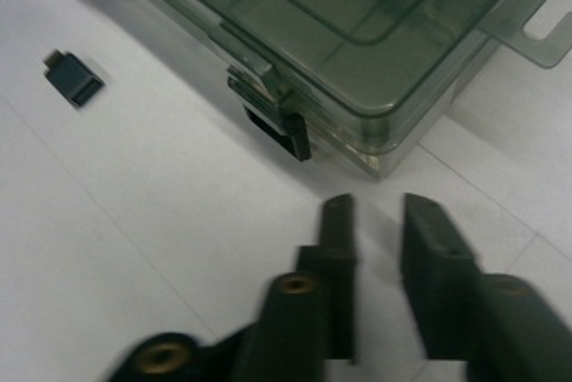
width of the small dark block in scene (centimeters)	1.5
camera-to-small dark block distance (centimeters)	14.7
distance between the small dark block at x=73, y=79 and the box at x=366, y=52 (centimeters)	12.7
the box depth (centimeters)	8.7
